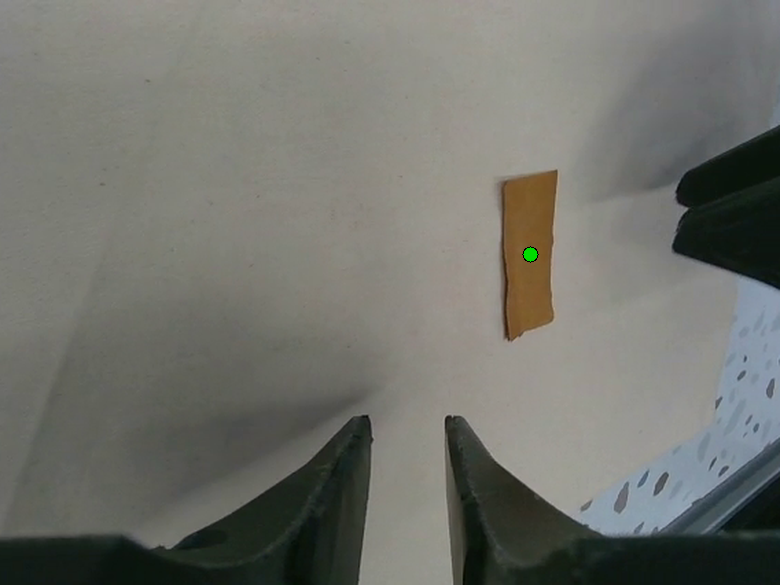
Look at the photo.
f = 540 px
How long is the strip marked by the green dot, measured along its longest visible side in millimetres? approx. 56 millimetres
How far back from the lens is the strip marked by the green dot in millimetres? approx. 184 millimetres
